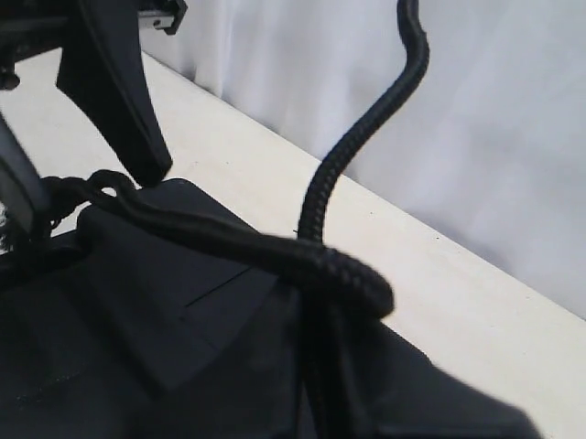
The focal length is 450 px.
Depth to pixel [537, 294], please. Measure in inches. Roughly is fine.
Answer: roughly 17 inches
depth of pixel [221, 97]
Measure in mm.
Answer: roughly 669 millimetres
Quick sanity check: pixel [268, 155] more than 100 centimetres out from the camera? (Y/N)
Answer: N
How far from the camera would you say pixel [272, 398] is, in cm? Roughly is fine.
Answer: roughly 6 centimetres
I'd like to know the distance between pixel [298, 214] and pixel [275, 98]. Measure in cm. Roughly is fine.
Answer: roughly 22 centimetres
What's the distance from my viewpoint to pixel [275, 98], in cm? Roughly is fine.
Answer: roughly 60 centimetres
